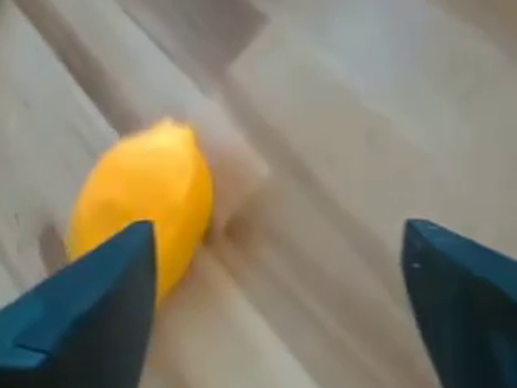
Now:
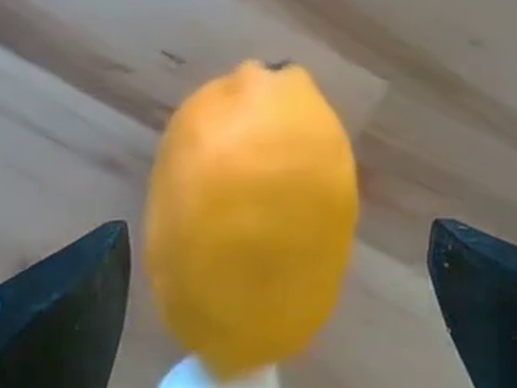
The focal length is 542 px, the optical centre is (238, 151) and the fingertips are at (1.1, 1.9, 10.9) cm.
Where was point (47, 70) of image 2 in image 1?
[104, 117]
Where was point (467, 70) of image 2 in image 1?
[321, 172]
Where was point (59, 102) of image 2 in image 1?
[104, 137]
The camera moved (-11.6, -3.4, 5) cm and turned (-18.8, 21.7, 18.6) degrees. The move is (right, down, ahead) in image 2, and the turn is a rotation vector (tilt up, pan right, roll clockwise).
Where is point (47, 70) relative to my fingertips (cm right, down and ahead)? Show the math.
Same point in image 1: (104, 117)
Lens distortion: small
With the camera's turn undone = (104, 117) rotated by (18.8, -21.7, -18.6) degrees = (-208, 1)
Parallax in x = -208 − 47 = -255 px
Pixels from centre = -208 − 238 = -446 px
Depth = (focal length × move right − pixels from centre × move ahead) / parallax = (542 × (-11.6) − (-446) × 5) / (-255) = (-6287.2 − (-2230)) / (-255) = -4057.2 / (-255) = 15.9 cm
Right of the camera = (x − centre x) × depth / focal length = (47 − 238) × 15.9 / 542 = -5.6 cm
Down from the camera = (y − centre y) × depth / focal length = (70 − 151) × 15.9 / 542 = -2.4 cm
Offset = (right, down, depth) − fingertips = (-5.6, -2.4, 15.9) − (1.1, 1.9, 10.9) = (-6.7, -4.3, 5.0) cm
Between the fingers? no
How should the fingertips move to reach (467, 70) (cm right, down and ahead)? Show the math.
Same point in image 1: (321, 172)
Lens distortion: small
With the camera's turn undone = (321, 172) rotated by (18.8, -21.7, -18.6) degrees = (86, -5)
Parallax in x = 86 − 467 = -381 px
Pixels from centre = 86 − 238 = -152 px
Depth = (focal length × move right − pixels from centre × move ahead) / parallax = (542 × (-11.6) − (-152) × 5) / (-381) = (-6287.2 − (-760)) / (-381) = -5527.2 / (-381) = 14.5 cm
Right of the camera = (x − centre x) × depth / focal length = (467 − 238) × 14.5 / 542 = 6.1 cm
Down from the camera = (y − centre y) × depth / focal length = (70 − 151) × 14.5 / 542 = -2.2 cm
Offset = (right, down, depth) − fingertips = (6.1, -2.2, 14.5) − (1.1, 1.9, 10.9) = (5.0, -4.1, 3.6) cm
Between the fingers? no
